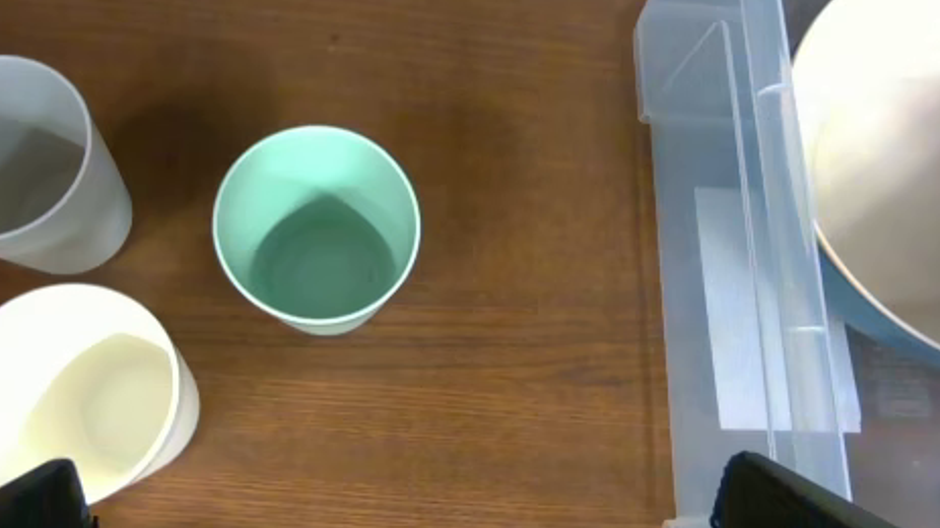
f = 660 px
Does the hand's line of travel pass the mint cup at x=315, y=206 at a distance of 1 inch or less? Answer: no
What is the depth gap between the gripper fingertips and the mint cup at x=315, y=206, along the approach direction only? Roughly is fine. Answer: around 22 centimetres
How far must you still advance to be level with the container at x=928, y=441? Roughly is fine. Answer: around 18 centimetres
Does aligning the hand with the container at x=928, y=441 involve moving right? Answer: yes
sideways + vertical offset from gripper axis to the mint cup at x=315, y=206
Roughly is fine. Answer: left by 4 centimetres, down by 4 centimetres
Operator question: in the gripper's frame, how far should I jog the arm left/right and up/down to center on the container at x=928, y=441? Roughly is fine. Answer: right by 26 centimetres, down by 15 centimetres
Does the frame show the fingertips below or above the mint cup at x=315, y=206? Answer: below
